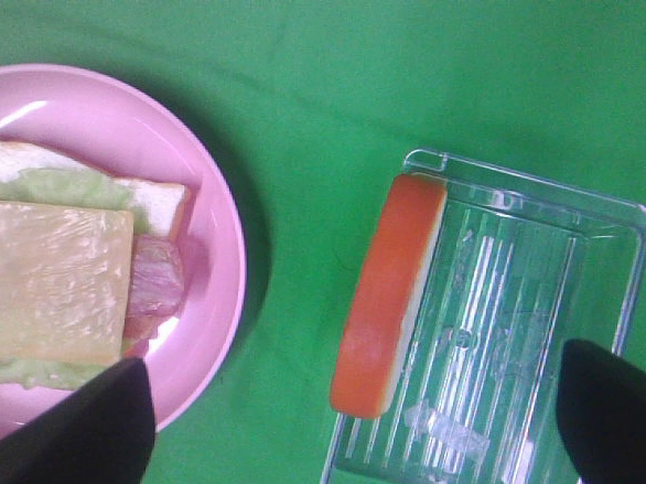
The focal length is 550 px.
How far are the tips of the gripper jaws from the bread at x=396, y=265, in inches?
3

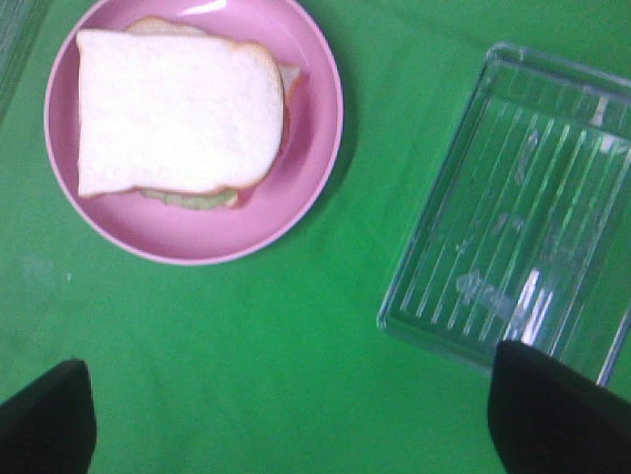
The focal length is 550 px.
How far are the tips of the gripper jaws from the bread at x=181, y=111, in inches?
10

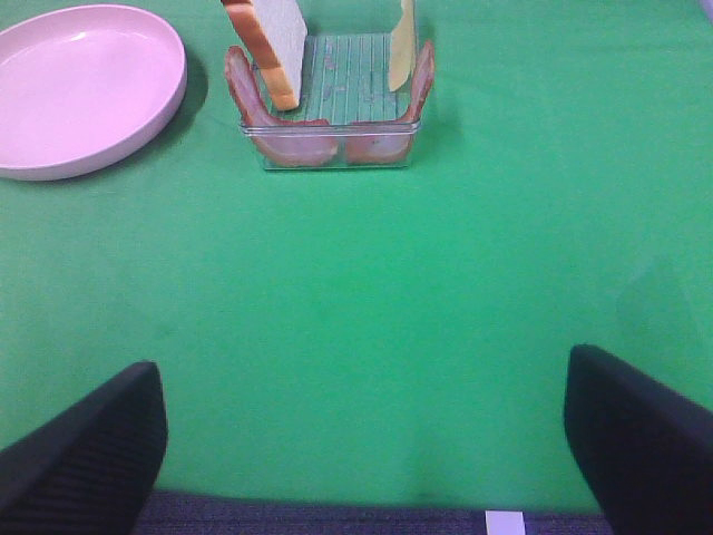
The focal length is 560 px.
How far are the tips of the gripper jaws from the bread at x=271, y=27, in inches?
15

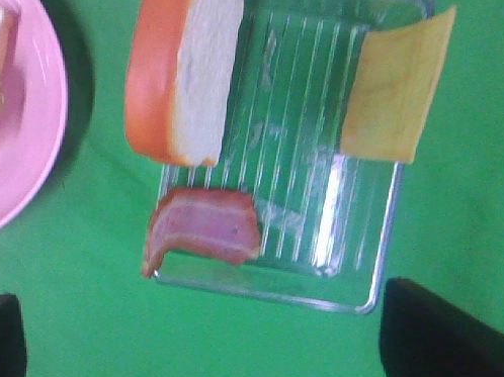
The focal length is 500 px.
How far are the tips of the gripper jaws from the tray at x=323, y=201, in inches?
9

